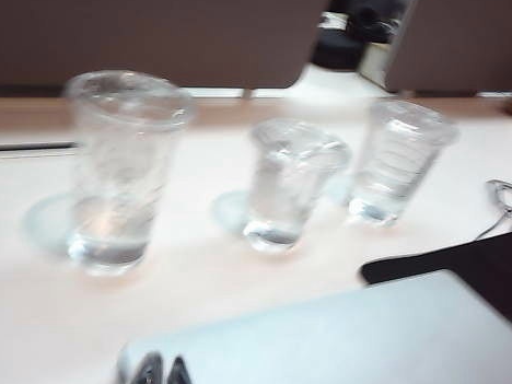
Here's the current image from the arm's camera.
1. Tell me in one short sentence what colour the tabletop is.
The tabletop is white.
2. How far forward along the gripper's pointing direction does the spot located at <292, 182> sit relative to the gripper's fingertips?
Around 325 millimetres forward.
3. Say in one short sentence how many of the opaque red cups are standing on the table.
None of the cups are opaque red; the three standing there are clear and see-through.
4. For the next grasp on the spot located at <292, 182>, shift left or shift right?
Right, I think.
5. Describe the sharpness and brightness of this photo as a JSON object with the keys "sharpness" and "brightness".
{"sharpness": "blurry", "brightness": "bright"}
